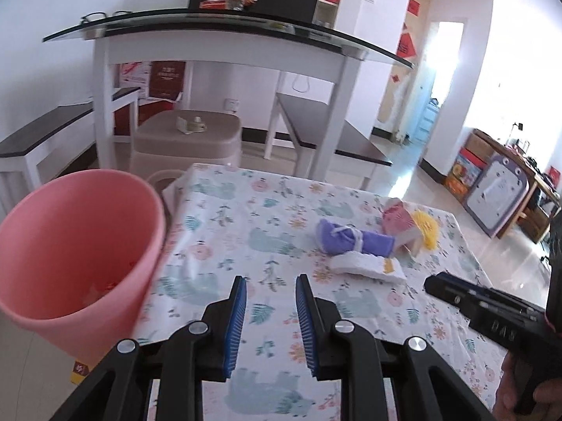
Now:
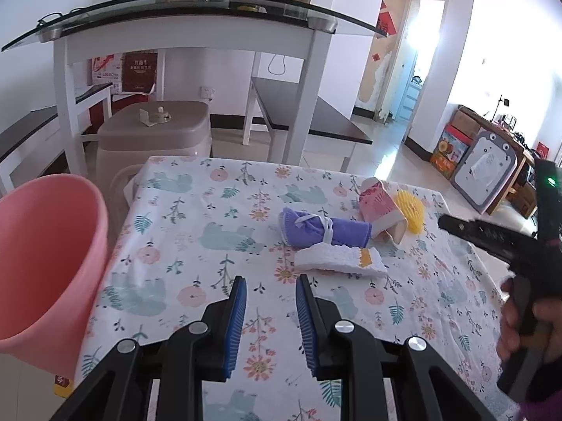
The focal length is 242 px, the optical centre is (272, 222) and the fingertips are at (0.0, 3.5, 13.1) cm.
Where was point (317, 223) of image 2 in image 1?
[349, 234]
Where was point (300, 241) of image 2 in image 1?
[335, 248]
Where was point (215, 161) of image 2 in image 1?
[255, 173]
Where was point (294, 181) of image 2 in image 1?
[326, 197]
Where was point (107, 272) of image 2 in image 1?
[161, 264]
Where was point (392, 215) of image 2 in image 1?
[411, 231]
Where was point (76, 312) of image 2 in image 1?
[132, 298]
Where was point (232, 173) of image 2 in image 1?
[271, 185]
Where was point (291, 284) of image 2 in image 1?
[327, 284]
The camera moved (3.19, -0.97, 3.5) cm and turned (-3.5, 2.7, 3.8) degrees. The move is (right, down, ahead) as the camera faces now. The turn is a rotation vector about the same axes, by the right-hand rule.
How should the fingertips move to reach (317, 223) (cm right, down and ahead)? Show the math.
Match in image 1: (349, 234)
Lens distortion: too large to triangulate
Estimated depth ≈ 24.4 cm
Right of the camera = (x − centre x) × depth ÷ focal length = (317 − 272) × 24.4 ÷ 242 = 4.5 cm
Down from the camera = (y − centre y) × depth ÷ focal length = (223 − 222) × 24.4 ÷ 242 = 0.1 cm
Offset = (right, down, depth) − fingertips = (4.5, 0.1, 24.4) − (0.0, 3.5, 13.1) = (4.5, -3.4, 11.3) cm
Would closing now pinch that exact spot? no
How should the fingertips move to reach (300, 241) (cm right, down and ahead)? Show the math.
Match in image 1: (335, 248)
Lens distortion: small
Corrected for the turn = (335, 248) rotated by (3.5, -2.7, -3.8) degrees = (324, 229)
Shift in x = 324 − 300 = 24 px
Pixels from centre = 324 − 272 = 52 px
Depth = (focal length × move right − pixels from centre × move ahead) ÷ shift = (242 × 3.19 − 52 × 3.5) ÷ 24 = (771.98 − 182) ÷ 24 = 589.98 ÷ 24 = 24.6 cm
Right of the camera = (x − centre x) × depth ÷ focal length = (300 − 272) × 24.6 ÷ 242 = 2.8 cm
Down from the camera = (y − centre y) × depth ÷ focal length = (241 − 222) × 24.6 ÷ 242 = 1.9 cm
Offset = (right, down, depth) − fingertips = (2.8, 1.9, 24.6) − (0.0, 3.5, 13.1) = (2.8, -1.6, 11.5) cm
Would closing now pinch that exact spot? no
